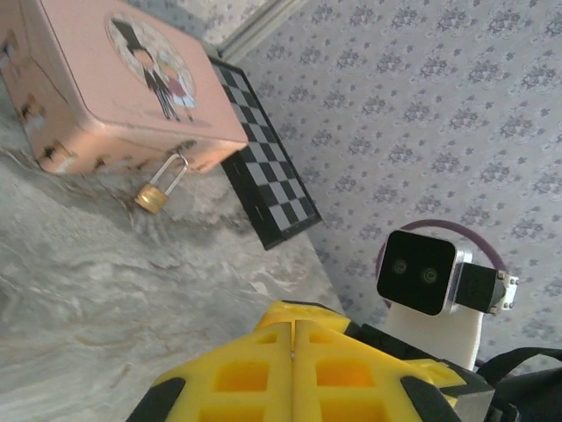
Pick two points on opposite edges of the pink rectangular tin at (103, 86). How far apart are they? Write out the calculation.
Actual span ~ 24.4 cm
Endpoints: (7, 86), (220, 86)
Span in pixels = 220 - 7 = 213 px
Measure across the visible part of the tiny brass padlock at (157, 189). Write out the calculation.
Actual span ~ 7.8 cm
Endpoints: (144, 208), (183, 156)
Span in pixels = sqrt((183 - 144)**2 + (208 - 156)**2) = 65 px
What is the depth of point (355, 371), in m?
0.07
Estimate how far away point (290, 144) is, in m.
0.80
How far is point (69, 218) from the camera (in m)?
0.31
